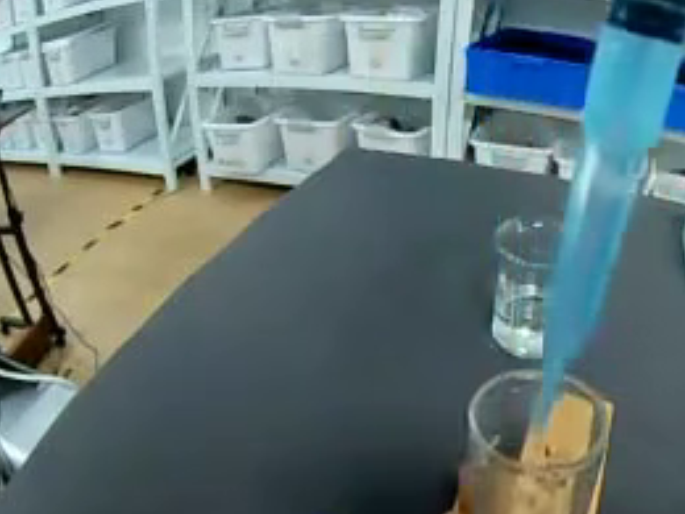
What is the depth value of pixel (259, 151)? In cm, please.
231 centimetres
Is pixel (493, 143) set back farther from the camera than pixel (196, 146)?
No
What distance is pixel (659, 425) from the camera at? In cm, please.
30 centimetres
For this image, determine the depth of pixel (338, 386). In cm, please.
37 centimetres
